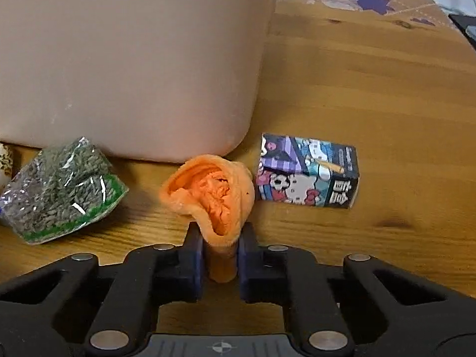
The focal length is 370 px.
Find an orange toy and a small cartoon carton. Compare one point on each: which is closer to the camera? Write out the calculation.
Orange toy: at (211, 189), depth ≈ 14.8 cm
Small cartoon carton: at (296, 171), depth ≈ 17.2 cm
Depths: 14.8 < 17.2
Answer: orange toy
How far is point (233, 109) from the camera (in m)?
0.177
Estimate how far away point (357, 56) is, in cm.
29.6
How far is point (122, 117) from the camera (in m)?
0.169
